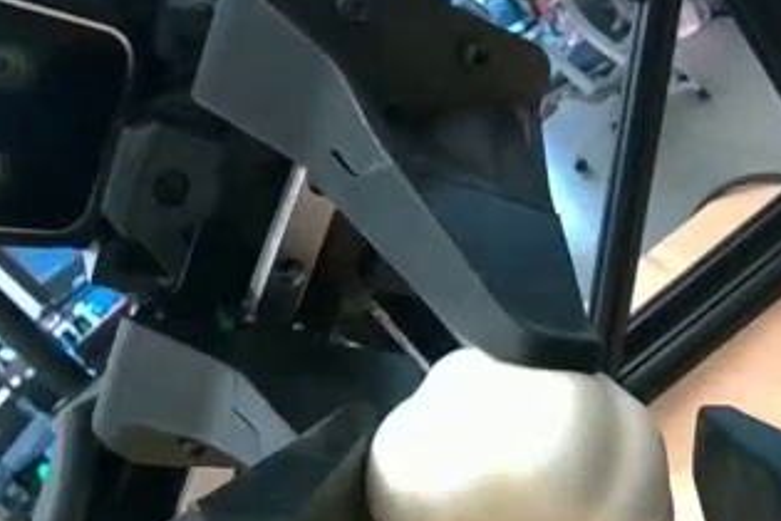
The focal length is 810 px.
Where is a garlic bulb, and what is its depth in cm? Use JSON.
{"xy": [519, 470], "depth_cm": 8.6}
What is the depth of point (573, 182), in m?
3.461
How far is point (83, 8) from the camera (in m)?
0.138
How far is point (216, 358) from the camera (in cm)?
13.7
